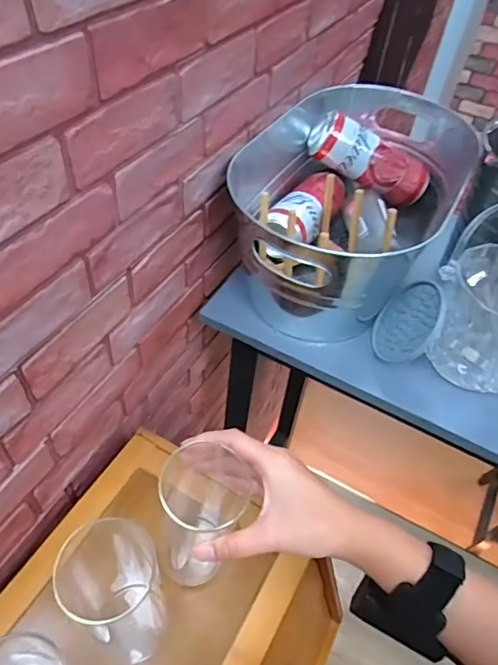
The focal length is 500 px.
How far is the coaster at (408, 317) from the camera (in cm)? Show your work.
Edge pixels: (436, 283), (381, 361)
True size ≈ 10.3 cm
Size in the image = √((436 - 381)² + (361 - 283)²) = 95 px
Depth = focal length × true size / size in the image = 500 × 10.3 / 95 = 54.2 cm
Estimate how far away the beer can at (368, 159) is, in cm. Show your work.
Edge pixels: (313, 127), (424, 194)
True size ≈ 17.3 cm
Size in the image = √((424 - 313)² + (194 - 127)²) = 130 px
Depth = focal length × true size / size in the image = 500 × 17.3 / 130 = 66.5 cm
